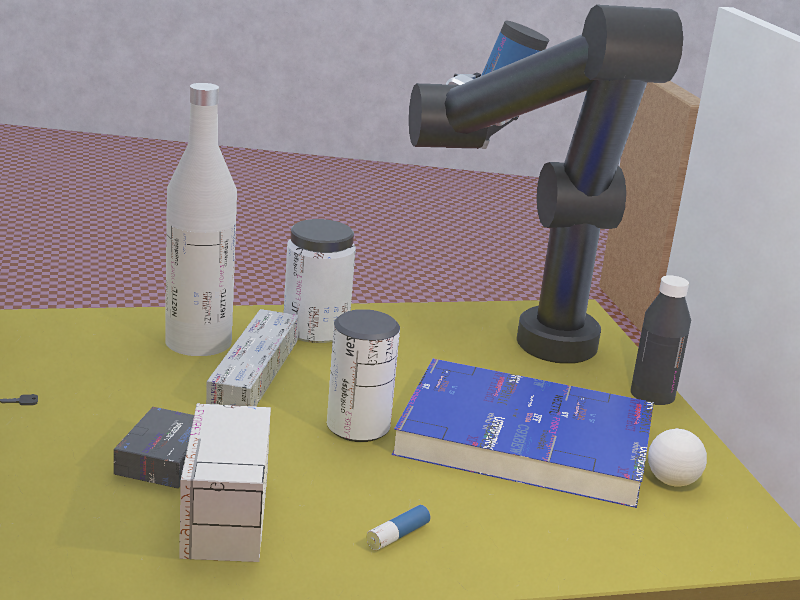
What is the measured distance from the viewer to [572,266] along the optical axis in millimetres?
1396

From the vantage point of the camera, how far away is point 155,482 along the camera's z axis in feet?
3.679

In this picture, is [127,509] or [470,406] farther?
[470,406]

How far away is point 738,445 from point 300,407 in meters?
0.551

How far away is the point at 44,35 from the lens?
448.4 centimetres

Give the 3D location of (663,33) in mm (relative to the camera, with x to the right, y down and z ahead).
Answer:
(266, -269, 1214)

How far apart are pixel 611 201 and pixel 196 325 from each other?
19.18 inches

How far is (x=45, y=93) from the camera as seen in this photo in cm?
457.4

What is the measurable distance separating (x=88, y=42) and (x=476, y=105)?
342.5 centimetres

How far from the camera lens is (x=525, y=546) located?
3.558 ft

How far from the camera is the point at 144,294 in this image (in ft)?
10.931

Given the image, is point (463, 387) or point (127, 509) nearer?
point (127, 509)

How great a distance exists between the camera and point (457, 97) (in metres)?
1.405

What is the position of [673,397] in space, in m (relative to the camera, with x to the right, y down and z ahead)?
(0.309, 0.110, 1.361)

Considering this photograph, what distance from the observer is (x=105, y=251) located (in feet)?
11.755

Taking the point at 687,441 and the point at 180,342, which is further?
the point at 180,342

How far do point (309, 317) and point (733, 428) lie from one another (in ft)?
1.757
